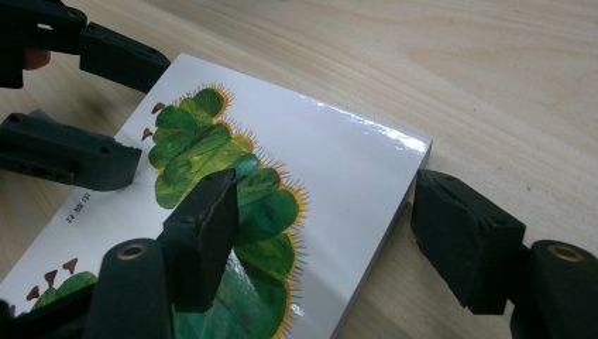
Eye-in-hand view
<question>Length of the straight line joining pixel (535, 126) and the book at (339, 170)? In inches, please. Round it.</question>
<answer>3 inches</answer>
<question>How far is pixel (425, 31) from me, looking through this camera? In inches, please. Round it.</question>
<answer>6 inches</answer>
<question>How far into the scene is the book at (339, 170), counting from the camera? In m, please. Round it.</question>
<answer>0.09 metres</answer>
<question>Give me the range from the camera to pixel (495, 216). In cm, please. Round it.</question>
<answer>6 centimetres</answer>
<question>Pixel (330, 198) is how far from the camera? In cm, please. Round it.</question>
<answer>9 centimetres</answer>
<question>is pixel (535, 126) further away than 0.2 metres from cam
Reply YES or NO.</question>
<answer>NO</answer>
